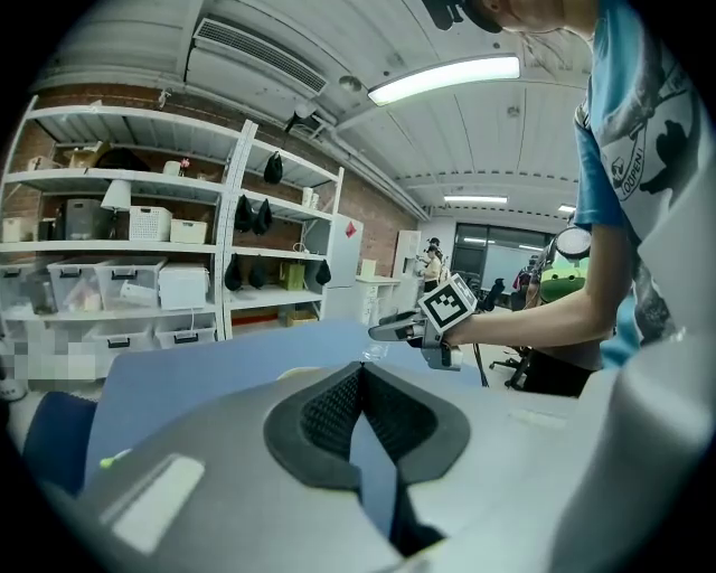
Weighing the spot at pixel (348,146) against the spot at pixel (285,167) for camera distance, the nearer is the spot at pixel (285,167).
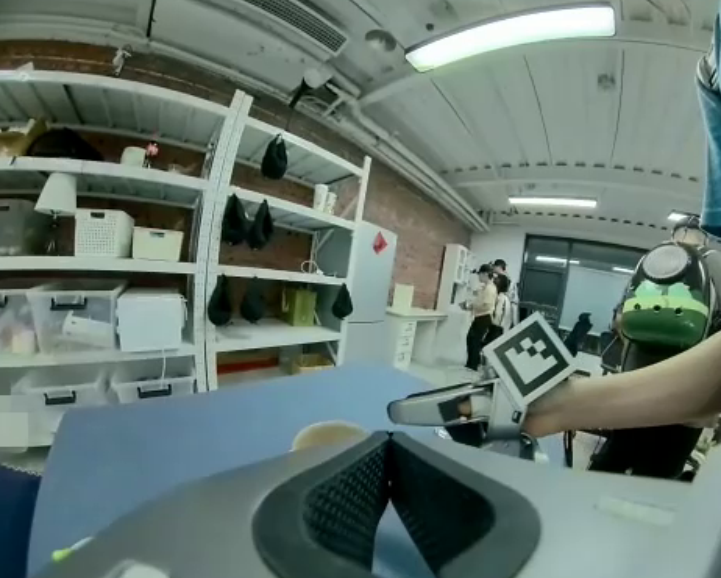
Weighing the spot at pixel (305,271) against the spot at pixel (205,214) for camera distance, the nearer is the spot at pixel (205,214).
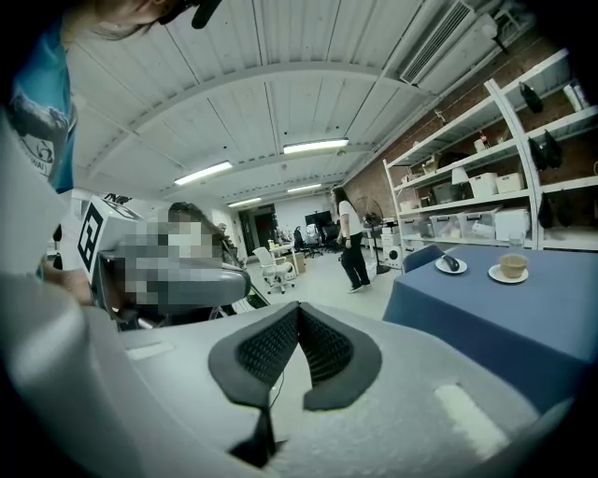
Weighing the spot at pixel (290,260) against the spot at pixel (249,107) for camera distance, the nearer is the spot at pixel (249,107).
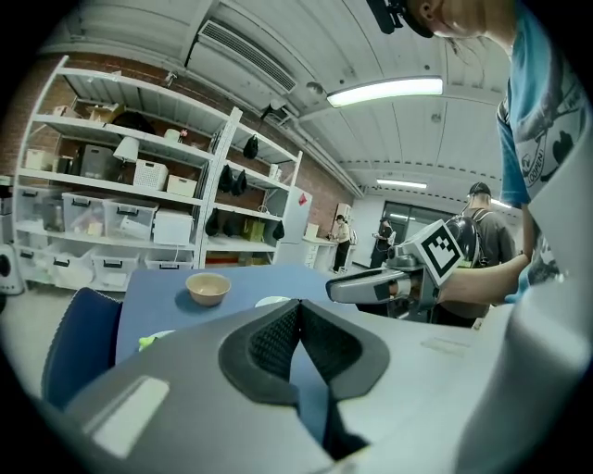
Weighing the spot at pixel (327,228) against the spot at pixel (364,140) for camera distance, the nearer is the spot at pixel (364,140).
